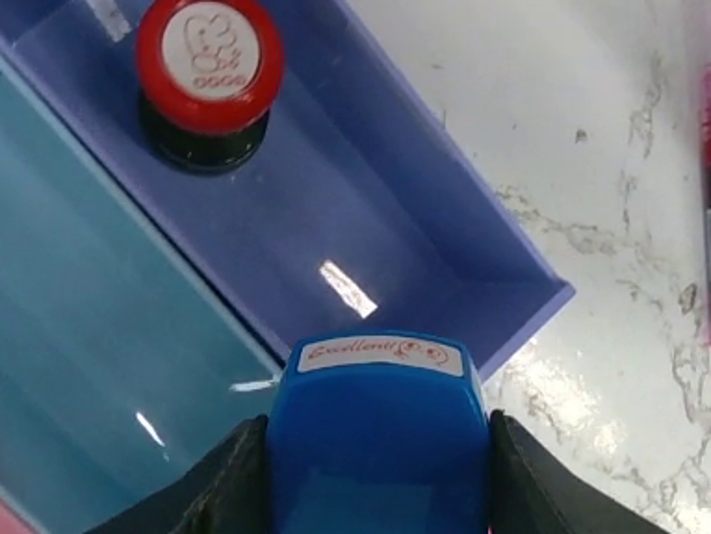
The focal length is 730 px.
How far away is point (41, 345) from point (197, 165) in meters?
0.08

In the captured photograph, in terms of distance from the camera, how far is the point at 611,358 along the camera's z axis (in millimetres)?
291

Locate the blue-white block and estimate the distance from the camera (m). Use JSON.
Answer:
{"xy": [377, 486], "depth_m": 0.128}

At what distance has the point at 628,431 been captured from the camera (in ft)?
0.96

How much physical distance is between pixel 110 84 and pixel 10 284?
0.242ft

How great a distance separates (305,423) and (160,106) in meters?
0.10

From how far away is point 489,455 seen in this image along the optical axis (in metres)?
0.13

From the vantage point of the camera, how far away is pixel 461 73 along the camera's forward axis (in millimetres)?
275

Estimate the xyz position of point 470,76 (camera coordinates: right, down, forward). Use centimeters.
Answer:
(4.3, -7.0, 27.6)

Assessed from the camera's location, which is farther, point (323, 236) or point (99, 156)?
point (323, 236)

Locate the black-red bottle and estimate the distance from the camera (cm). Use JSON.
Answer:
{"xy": [208, 56], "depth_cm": 18.0}

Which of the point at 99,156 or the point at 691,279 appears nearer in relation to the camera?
the point at 99,156

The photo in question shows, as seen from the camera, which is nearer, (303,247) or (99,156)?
(99,156)

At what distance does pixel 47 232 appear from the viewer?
0.25 meters

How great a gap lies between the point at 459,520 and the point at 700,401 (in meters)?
0.21

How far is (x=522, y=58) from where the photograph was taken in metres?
0.28

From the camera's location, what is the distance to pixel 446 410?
12.6 cm

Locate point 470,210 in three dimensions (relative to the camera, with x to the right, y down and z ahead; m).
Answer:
(0.035, -0.017, 0.220)

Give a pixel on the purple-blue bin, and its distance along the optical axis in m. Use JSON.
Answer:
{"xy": [405, 217], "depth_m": 0.270}

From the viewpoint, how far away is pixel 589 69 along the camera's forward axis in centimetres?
28.5
